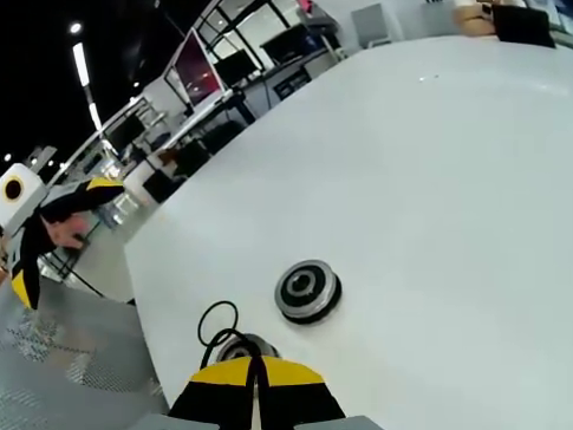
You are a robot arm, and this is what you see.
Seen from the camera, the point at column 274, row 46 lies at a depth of 259 cm.
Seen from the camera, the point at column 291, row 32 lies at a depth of 235 cm.
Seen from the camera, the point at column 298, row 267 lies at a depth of 17 cm.
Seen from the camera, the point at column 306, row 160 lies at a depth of 33 cm.
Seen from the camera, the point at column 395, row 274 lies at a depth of 15 cm.
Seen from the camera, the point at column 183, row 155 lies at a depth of 332 cm.
